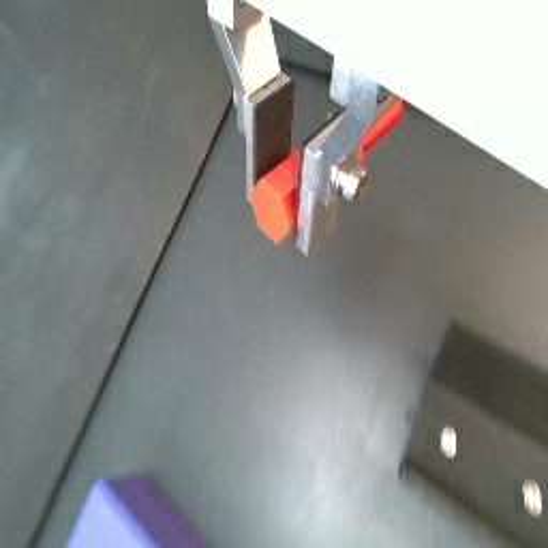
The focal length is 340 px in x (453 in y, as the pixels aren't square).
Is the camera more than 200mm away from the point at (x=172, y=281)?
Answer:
yes
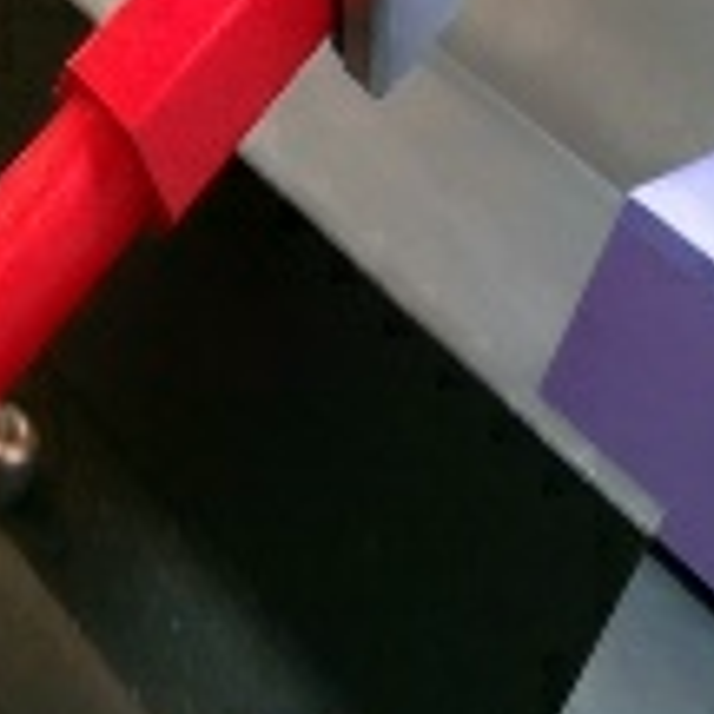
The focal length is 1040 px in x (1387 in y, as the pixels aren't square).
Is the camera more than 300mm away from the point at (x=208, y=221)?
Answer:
no
